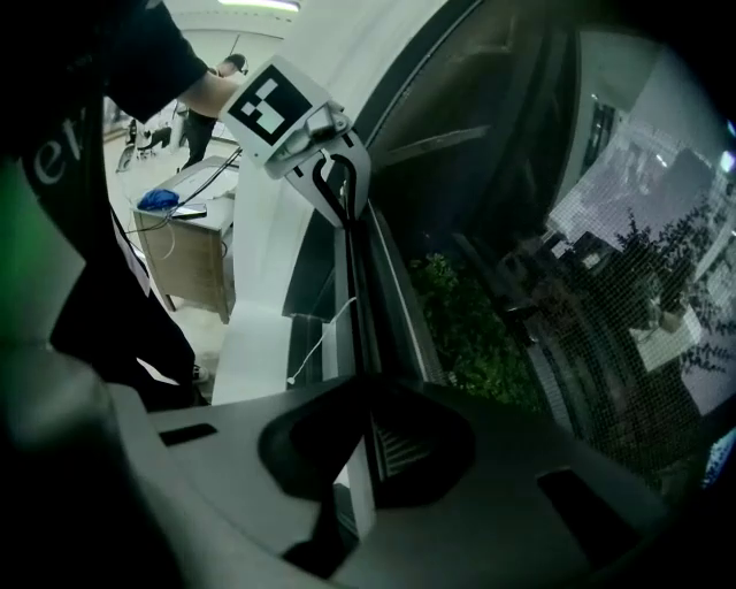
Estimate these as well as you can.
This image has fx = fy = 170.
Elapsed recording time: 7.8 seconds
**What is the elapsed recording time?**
The elapsed recording time is 7.8 seconds.

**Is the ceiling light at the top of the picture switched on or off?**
Switched on.

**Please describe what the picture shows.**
The picture shows a wide-angle view of a gripper beside a dark window frame, with a hand-held device bearing a black-and-white square marker, greenery beyond the glass, and a room with a desk and people on the left.

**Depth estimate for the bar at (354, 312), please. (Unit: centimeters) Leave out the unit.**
14.3

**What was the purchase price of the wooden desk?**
The price of the desk cannot be determined from the photo.

